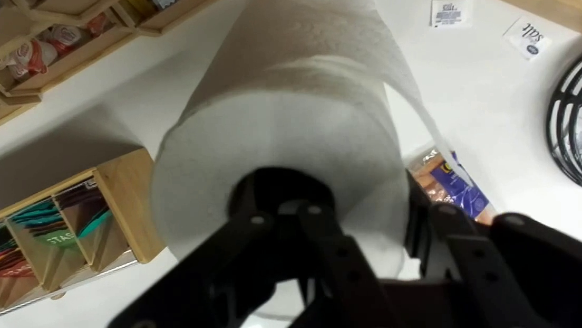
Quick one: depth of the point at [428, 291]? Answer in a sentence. The camera is 9.5 cm from the point at [428, 291].
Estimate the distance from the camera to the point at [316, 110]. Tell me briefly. About 13.0 cm.
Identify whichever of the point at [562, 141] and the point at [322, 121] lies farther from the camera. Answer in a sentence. It's the point at [562, 141].
